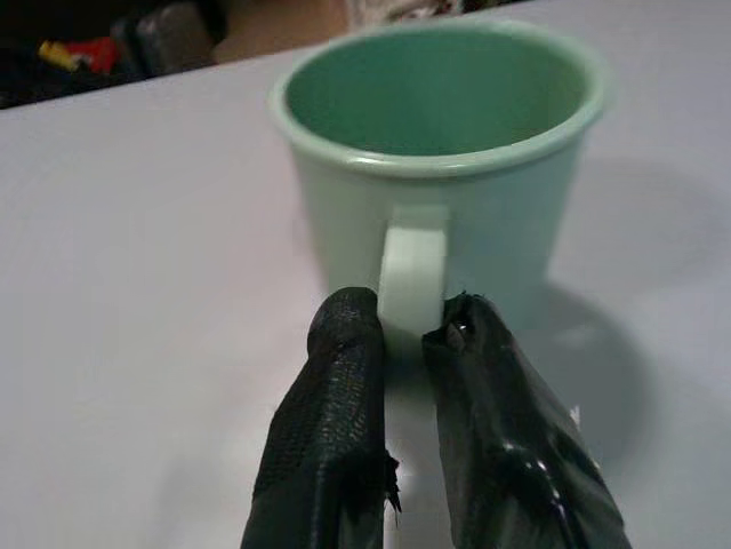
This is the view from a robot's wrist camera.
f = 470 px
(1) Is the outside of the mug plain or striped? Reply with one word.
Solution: Plain
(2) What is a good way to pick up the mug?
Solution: Grip its handle and keep it upright.
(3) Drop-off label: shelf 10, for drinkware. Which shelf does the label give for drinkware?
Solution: Shelf 10
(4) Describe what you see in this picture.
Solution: Two black gripper fingers are on either side of the handle of a pale green mug on a white surface, with some blurry items in the background.
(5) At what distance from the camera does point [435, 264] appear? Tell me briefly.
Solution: Estimated at 8.4 centimetres.
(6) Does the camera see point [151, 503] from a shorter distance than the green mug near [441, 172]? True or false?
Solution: false
